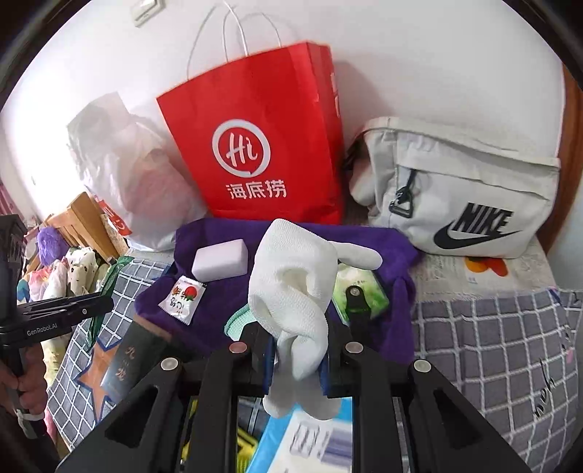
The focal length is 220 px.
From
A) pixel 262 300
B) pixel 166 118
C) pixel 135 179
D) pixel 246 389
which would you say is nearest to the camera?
pixel 246 389

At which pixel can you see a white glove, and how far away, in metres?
[292,291], 0.088 metres

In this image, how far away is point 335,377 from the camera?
6.7 centimetres

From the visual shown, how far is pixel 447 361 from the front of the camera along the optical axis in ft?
0.583

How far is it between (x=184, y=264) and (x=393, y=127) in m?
0.347

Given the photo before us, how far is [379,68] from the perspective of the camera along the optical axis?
0.236 metres

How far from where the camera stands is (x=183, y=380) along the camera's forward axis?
60 millimetres

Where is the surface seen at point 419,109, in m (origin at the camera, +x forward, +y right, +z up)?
(0.264, 0.192, 0.217)

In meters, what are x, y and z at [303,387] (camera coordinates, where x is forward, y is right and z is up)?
(0.081, 0.003, -0.059)

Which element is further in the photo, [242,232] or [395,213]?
[242,232]

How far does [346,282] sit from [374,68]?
312 mm

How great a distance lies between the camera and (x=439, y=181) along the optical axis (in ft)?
0.707

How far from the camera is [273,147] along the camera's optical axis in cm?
25.3

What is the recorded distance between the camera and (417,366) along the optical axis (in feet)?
0.204

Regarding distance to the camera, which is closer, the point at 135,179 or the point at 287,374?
the point at 287,374

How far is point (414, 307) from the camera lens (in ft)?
0.767

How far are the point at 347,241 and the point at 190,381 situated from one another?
266 mm

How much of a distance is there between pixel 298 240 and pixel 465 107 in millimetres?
373
